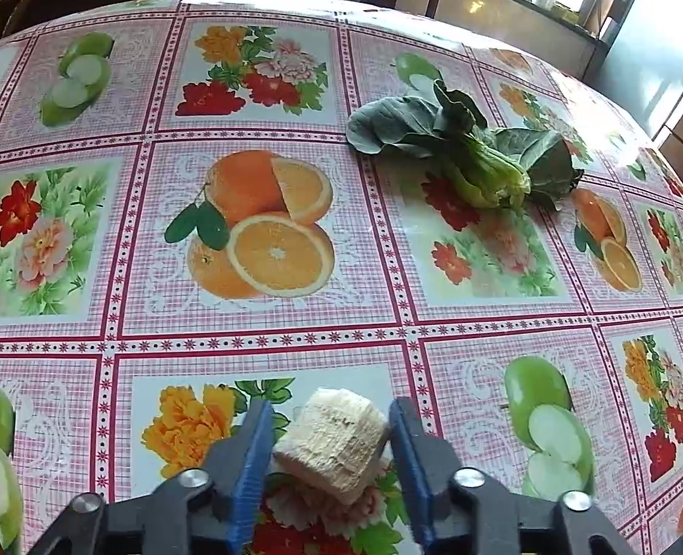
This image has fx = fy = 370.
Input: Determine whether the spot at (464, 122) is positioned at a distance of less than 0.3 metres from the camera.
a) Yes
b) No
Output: a
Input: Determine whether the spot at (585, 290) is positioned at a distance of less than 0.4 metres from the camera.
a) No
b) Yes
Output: b
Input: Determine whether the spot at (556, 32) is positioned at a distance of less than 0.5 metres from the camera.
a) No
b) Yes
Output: a
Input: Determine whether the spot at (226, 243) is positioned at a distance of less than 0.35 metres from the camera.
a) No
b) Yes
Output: b
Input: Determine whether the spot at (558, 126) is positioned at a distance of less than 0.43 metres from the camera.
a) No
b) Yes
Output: b
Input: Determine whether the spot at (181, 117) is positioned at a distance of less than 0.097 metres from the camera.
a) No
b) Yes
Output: a
